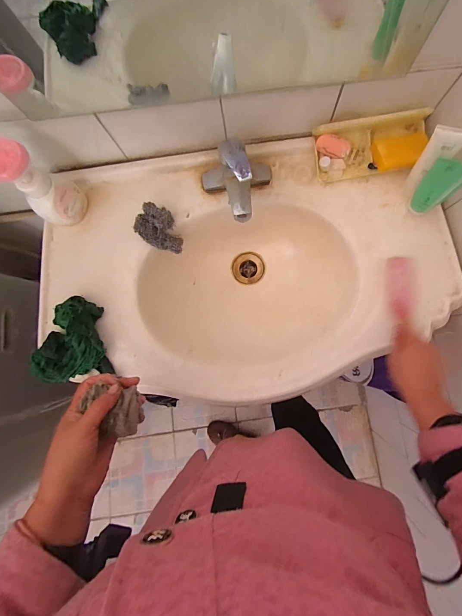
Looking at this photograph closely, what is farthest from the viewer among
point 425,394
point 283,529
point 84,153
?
point 84,153

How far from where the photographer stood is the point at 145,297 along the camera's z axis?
1.981 ft

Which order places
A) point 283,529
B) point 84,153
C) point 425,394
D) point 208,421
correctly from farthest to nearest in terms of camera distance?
point 208,421 → point 84,153 → point 425,394 → point 283,529

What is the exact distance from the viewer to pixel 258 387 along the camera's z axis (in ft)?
1.76

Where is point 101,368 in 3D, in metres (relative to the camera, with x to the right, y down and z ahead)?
(-0.222, 0.097, 0.575)

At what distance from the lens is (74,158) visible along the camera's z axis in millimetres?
599

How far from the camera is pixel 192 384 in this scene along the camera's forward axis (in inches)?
21.89

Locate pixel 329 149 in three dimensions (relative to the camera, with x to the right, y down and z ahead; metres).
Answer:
(0.193, -0.311, 0.541)

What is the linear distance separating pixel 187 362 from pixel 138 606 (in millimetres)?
376

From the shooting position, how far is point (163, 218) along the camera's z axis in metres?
0.56

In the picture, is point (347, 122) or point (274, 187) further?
point (274, 187)

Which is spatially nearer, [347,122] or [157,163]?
[347,122]

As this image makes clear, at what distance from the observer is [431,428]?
0.37m

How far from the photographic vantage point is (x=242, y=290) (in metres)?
0.70

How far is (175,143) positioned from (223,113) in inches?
4.98

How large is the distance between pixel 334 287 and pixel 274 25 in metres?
0.62

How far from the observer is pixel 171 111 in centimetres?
46.6

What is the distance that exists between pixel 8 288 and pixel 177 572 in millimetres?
781

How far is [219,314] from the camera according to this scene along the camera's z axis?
0.65 m

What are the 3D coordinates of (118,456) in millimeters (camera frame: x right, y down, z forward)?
(-453, 594, 1418)

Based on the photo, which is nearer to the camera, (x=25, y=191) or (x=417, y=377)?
(x=417, y=377)

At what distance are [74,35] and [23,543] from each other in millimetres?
871

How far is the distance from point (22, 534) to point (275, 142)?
65.7 centimetres
